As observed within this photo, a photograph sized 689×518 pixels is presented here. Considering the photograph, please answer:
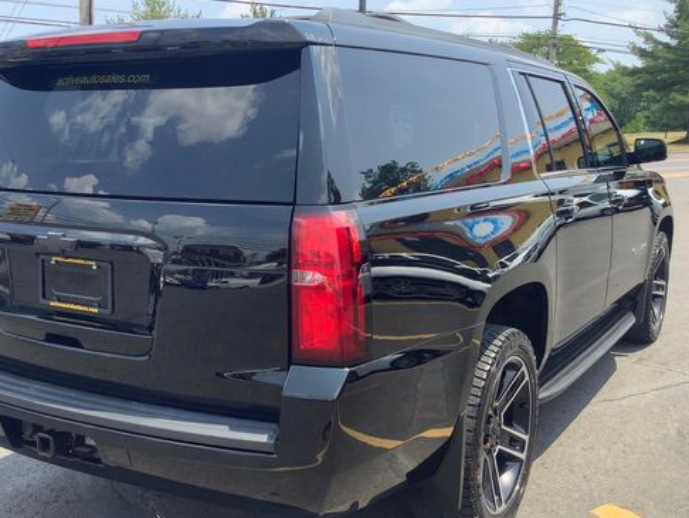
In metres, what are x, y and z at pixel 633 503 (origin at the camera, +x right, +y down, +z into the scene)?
(1.27, 1.08, 3.42)

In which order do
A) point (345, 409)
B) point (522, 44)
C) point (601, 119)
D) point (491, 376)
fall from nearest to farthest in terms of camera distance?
point (345, 409), point (491, 376), point (601, 119), point (522, 44)

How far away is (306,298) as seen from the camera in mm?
2197

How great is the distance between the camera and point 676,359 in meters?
5.52

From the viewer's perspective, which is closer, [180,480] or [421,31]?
[180,480]

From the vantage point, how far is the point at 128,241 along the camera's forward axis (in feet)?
7.81

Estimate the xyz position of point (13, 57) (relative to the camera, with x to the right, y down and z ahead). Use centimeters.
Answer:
(-123, -75, 278)

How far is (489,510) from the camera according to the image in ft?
9.76

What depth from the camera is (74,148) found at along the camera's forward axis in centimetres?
264

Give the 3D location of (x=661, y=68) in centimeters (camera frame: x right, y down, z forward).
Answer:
(2327, -1397, 5777)

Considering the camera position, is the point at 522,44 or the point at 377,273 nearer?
the point at 377,273

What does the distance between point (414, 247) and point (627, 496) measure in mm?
1826

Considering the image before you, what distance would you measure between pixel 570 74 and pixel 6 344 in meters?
3.48

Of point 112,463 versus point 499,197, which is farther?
point 499,197

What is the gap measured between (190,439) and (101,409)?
0.37 m

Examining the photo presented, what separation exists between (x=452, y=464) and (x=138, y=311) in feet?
4.10

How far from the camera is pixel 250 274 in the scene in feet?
7.37

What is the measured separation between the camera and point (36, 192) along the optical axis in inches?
104

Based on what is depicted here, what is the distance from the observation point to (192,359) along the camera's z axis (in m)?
2.33

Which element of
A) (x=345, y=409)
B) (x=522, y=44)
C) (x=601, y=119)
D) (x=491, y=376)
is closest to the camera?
(x=345, y=409)

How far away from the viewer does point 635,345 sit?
5.85m

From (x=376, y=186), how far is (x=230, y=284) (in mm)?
566

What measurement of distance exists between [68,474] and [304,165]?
2.18 meters
